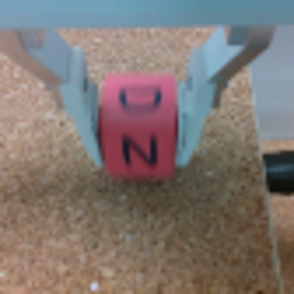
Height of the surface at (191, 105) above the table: 5.3 cm.
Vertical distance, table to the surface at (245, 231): 0.0 cm.
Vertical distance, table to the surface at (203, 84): 6.5 cm.
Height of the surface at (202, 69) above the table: 6.9 cm.
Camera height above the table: 15.9 cm.
